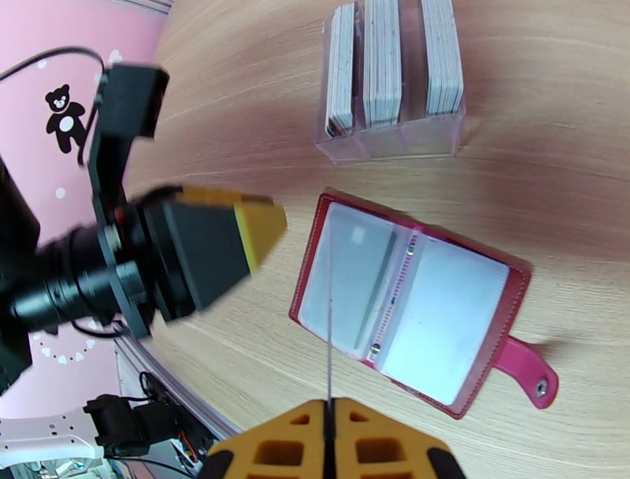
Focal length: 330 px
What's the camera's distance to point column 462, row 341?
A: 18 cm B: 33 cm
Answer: A
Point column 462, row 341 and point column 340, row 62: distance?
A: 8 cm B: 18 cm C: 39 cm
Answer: B
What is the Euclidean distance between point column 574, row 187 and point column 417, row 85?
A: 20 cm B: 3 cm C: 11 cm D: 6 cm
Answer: C
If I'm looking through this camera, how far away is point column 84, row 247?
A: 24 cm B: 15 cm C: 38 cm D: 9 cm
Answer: B
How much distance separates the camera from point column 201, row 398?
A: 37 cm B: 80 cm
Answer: A
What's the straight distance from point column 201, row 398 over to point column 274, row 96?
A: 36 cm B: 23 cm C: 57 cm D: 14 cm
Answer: A
